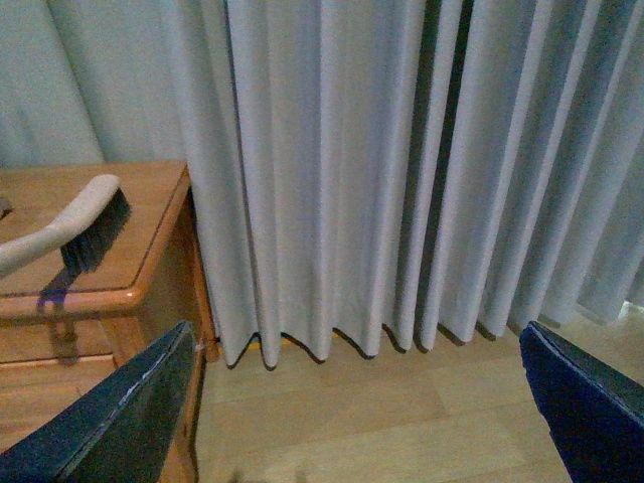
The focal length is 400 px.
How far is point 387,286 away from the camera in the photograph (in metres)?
0.968

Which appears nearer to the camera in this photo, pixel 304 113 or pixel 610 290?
pixel 304 113

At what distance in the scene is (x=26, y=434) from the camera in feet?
1.732

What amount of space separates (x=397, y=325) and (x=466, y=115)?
534 mm

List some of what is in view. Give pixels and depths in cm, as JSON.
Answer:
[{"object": "brush", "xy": [70, 229], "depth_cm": 41.5}]

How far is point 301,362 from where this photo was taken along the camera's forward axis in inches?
41.31

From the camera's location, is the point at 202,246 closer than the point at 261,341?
Yes

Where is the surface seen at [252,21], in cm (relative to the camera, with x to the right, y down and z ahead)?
(-11.0, -35.3, 62.6)

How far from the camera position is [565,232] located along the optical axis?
3.044 ft

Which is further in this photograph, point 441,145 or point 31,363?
point 441,145

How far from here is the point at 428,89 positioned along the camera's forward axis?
0.716 metres

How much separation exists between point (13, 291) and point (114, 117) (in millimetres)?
428

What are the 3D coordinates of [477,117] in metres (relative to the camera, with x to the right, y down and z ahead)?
(0.294, -0.244, 0.756)

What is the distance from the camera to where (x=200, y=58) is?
2.109 ft

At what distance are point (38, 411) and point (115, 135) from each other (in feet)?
1.588

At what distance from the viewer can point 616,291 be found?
111.1 cm

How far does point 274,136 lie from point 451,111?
0.338 metres

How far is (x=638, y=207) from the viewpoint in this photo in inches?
38.72
